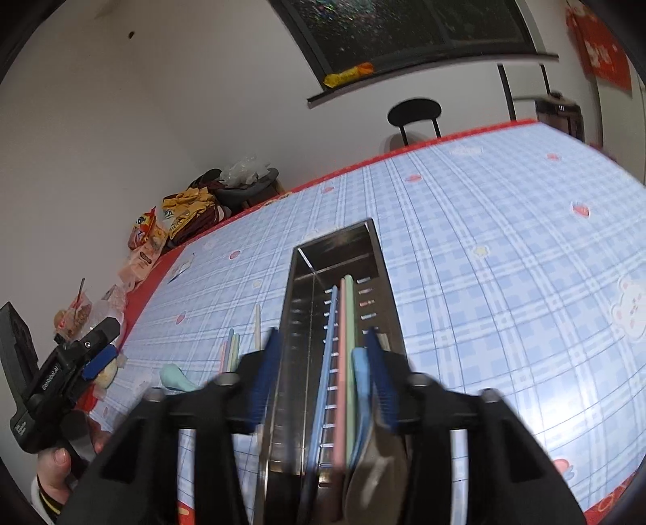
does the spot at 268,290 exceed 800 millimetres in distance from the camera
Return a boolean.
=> false
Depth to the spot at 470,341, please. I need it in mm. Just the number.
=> 155
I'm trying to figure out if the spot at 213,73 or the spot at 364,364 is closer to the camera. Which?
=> spot at 364,364
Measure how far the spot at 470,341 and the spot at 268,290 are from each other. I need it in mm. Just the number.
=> 246
